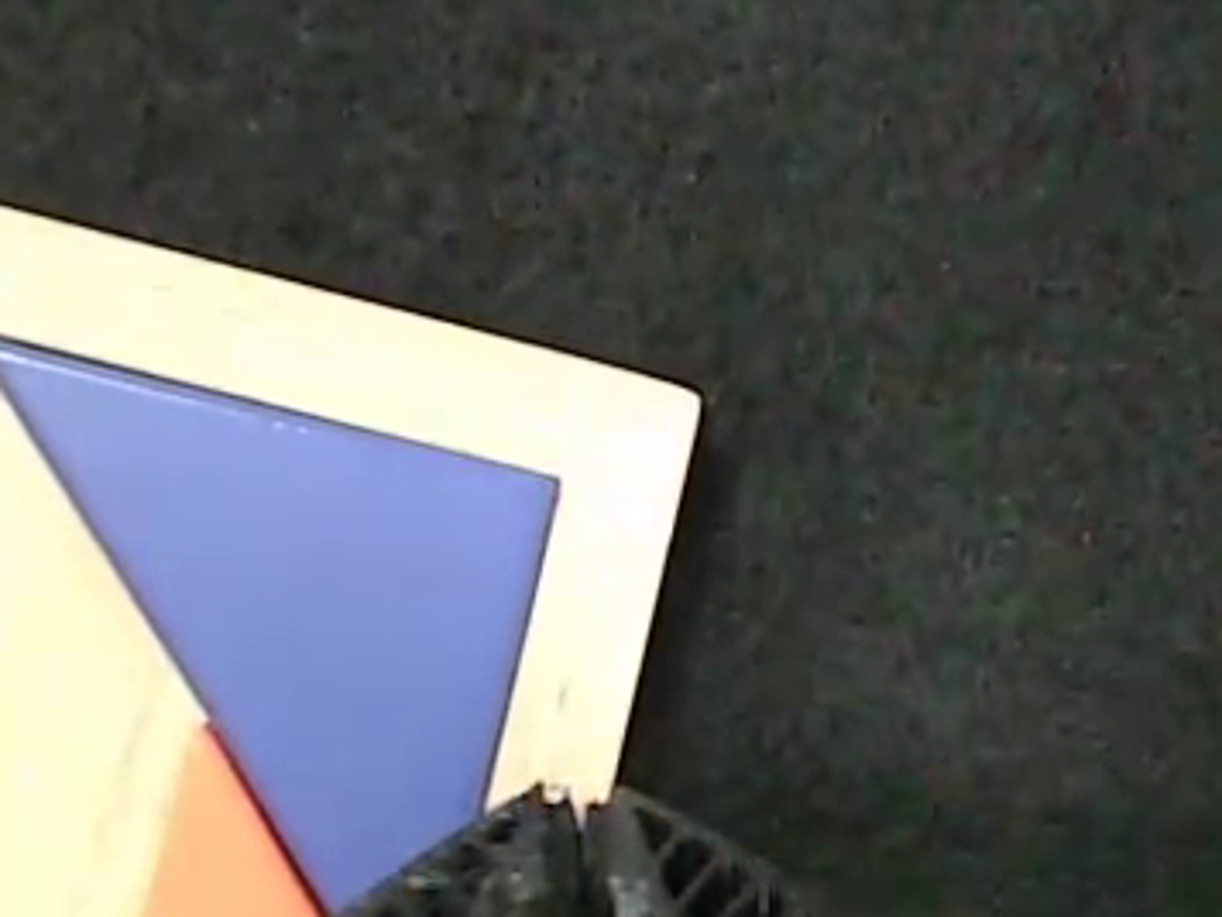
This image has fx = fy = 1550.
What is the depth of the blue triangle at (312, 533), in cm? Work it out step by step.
Real size ≈ 2.9 cm
Opposite edges: (154, 631), (446, 451)
Apparent size = √((446 - 154)² + (631 - 451)²) = 343 px
Depth = focal length × real size / apparent size = 1550 × 2.9 / 343 = 13.1 cm
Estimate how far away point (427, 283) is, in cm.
14.1
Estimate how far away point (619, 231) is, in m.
0.142
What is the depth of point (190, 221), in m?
0.139
